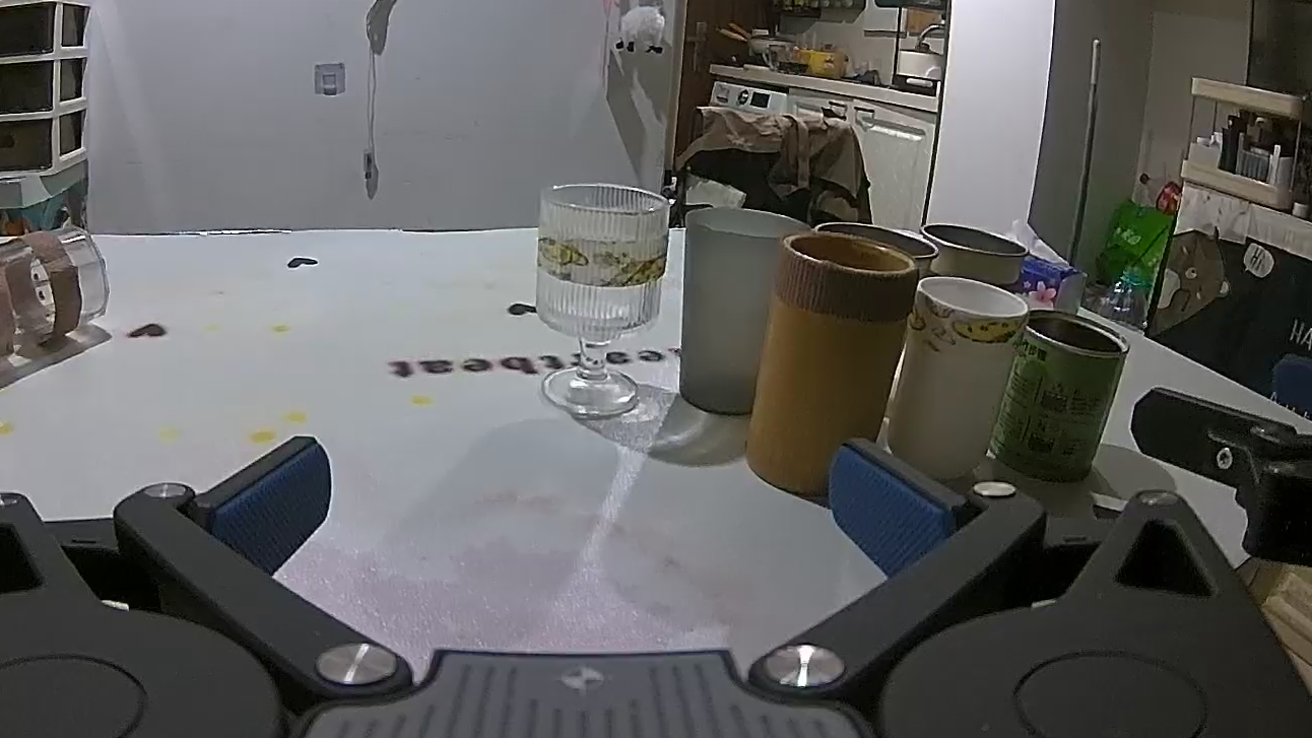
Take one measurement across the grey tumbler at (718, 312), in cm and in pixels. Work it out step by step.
True span ~ 12.6 cm
Endpoints: (689, 402), (753, 210)
Span in the image = sqrt((753 - 689)**2 + (402 - 210)**2) = 202 px
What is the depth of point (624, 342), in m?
0.545
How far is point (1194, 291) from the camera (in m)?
1.344
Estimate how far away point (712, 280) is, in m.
0.424
